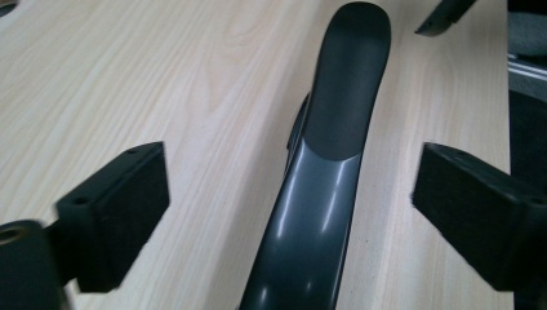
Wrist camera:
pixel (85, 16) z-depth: 289mm
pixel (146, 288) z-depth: 182mm
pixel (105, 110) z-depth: 240mm
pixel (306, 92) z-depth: 248mm
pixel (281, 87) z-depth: 250mm
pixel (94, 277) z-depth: 64mm
